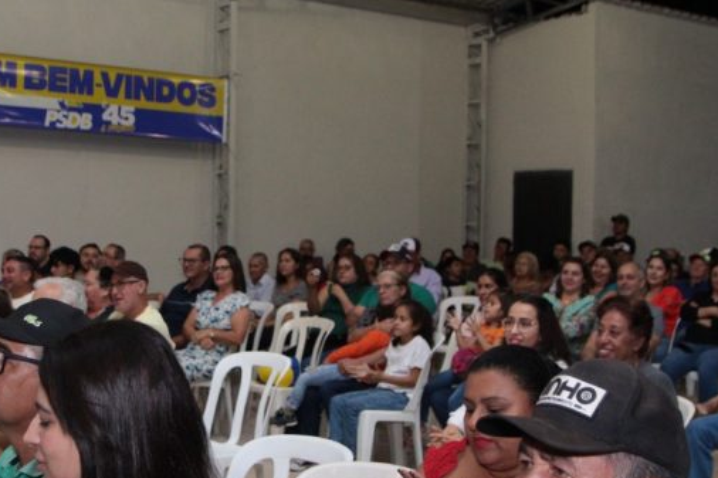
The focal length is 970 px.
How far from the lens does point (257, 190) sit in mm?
9989

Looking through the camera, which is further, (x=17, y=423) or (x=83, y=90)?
(x=83, y=90)

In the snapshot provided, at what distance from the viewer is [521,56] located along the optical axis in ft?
37.6

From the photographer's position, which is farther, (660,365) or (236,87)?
(236,87)

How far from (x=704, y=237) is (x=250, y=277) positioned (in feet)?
18.4

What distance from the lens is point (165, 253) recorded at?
9.46m

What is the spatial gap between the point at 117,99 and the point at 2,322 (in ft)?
23.8

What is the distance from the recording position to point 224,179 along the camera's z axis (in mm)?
9729

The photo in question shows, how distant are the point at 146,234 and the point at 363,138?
2823 millimetres

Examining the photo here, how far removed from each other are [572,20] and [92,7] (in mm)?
5161

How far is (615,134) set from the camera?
10.8 meters

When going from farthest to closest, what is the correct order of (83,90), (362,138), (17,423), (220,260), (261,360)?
(362,138) > (83,90) > (220,260) > (261,360) > (17,423)

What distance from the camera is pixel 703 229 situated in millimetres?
11662

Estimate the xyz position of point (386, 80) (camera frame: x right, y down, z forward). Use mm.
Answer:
(300, -1792, 11070)

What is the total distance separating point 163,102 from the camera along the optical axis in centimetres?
917

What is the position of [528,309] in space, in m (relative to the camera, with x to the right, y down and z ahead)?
(0.64, 0.27, 3.77)

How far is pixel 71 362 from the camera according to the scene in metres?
1.37

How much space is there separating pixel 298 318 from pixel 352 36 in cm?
526

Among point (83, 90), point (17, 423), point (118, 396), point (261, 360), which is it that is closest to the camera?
point (118, 396)

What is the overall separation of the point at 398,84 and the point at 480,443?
932 cm

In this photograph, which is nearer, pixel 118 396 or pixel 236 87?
pixel 118 396

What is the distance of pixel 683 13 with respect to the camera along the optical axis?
11537mm

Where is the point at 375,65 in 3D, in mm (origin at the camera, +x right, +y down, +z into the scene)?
(171, -1935, 10966)
